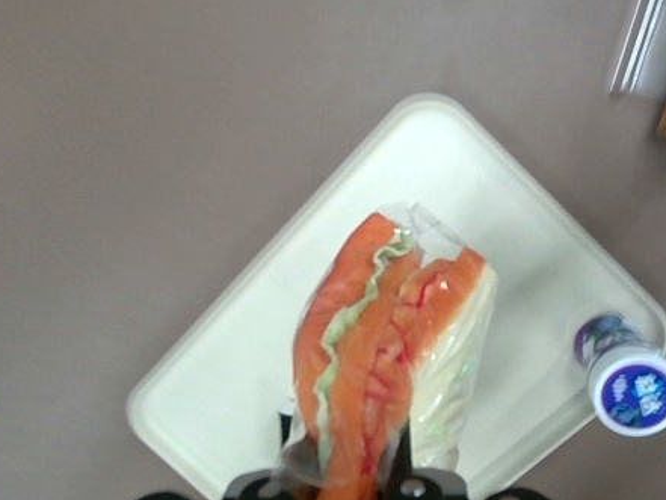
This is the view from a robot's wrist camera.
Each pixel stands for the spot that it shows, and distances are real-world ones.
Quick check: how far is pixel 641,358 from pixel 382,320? 260 mm
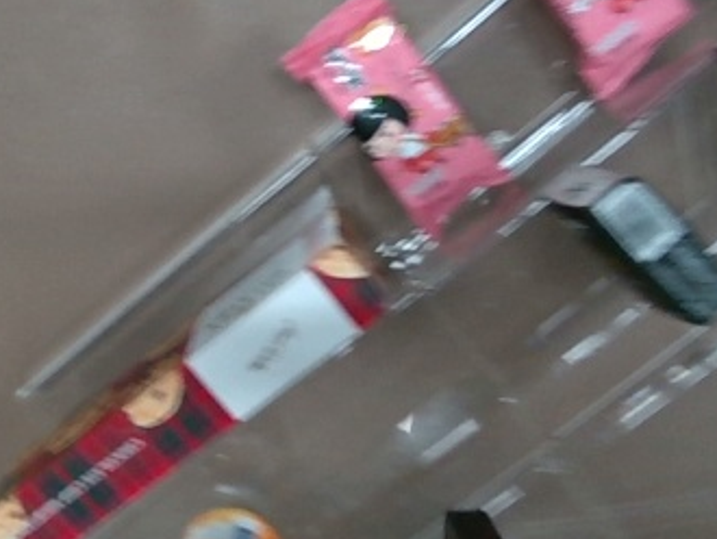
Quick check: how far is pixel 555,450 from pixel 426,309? 119 mm
